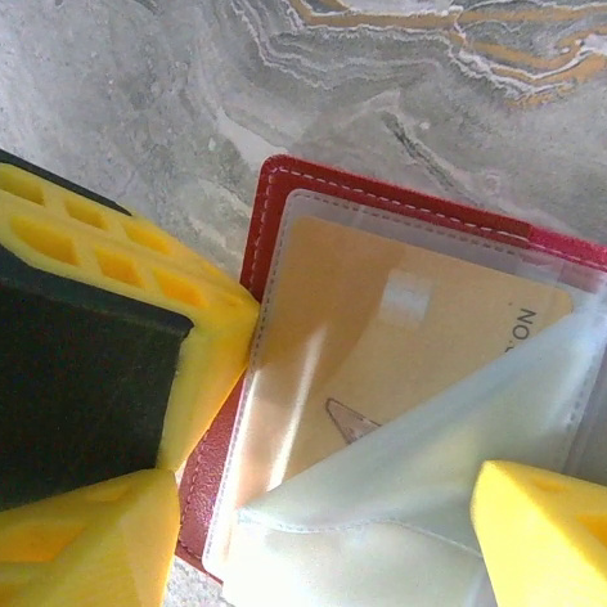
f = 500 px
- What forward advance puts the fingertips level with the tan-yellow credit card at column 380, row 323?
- 0.6 in from the fingertips.
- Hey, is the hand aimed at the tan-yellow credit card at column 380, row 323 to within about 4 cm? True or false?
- True.
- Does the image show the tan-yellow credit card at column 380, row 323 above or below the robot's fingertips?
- In the image, the tan-yellow credit card at column 380, row 323 is above the robot's fingertips.
